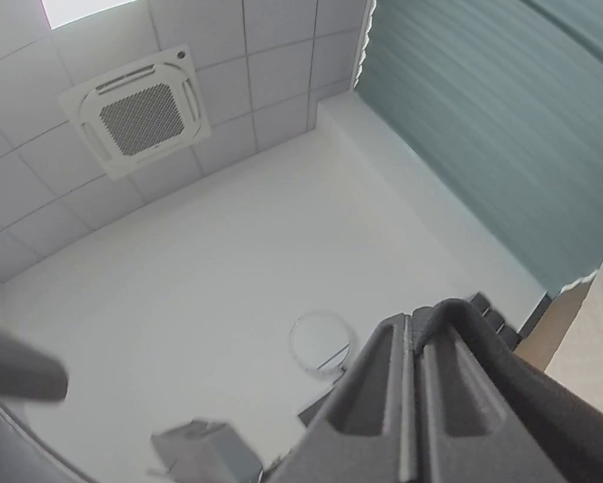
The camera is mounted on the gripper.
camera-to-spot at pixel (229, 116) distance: 9 feet
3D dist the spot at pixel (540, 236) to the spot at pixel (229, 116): 9 feet
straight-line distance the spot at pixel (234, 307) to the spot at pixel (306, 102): 7 feet
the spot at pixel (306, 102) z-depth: 10 feet
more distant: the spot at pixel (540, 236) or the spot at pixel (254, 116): The spot at pixel (254, 116)
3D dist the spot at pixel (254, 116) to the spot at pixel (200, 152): 2 feet
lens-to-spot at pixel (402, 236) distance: 9 feet
